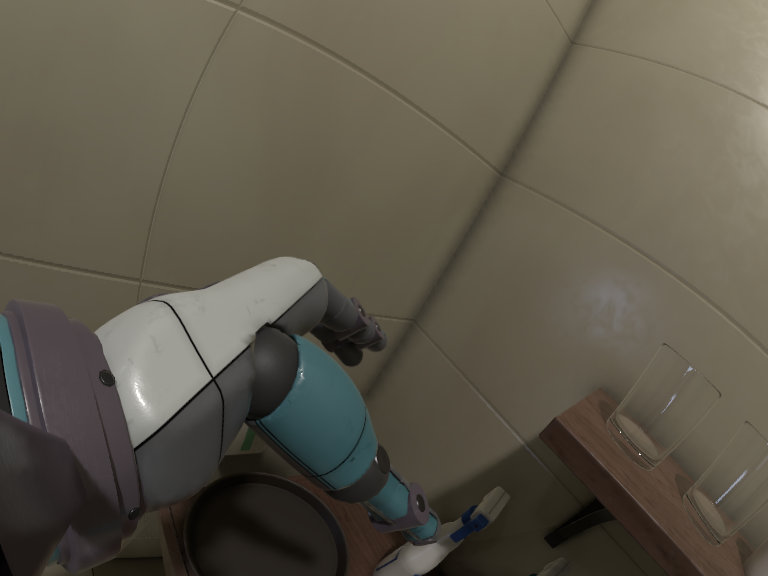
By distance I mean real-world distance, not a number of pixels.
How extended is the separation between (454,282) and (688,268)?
0.364 m

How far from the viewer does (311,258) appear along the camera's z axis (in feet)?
1.340

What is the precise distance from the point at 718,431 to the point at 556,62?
593 mm

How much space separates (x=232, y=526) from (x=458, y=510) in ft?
1.188

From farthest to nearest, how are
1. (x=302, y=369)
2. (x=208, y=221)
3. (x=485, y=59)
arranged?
(x=485, y=59) → (x=208, y=221) → (x=302, y=369)

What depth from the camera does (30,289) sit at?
0.214m

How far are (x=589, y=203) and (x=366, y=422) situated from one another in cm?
43.3

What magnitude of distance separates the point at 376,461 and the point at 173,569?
45.5 cm

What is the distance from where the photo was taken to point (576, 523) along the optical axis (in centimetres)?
28.9

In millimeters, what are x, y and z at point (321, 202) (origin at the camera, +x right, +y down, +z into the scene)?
(-73, -100, 371)

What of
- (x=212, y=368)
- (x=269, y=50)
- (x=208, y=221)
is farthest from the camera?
(x=208, y=221)

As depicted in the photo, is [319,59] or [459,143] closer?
[319,59]

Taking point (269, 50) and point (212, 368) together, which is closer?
point (212, 368)

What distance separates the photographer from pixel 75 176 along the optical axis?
0.662 ft

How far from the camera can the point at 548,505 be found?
35.0cm

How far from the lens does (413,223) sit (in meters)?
0.464

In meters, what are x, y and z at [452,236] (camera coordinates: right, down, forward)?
(0.111, -0.084, 0.523)

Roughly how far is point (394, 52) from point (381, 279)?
31.6 centimetres

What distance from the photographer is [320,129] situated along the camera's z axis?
31.9cm

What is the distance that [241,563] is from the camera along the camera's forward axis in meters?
0.322

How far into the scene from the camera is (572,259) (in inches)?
15.63

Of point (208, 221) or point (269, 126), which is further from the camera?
point (208, 221)

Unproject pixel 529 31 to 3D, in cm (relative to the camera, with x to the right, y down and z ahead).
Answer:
(22.0, -38.7, 35.6)
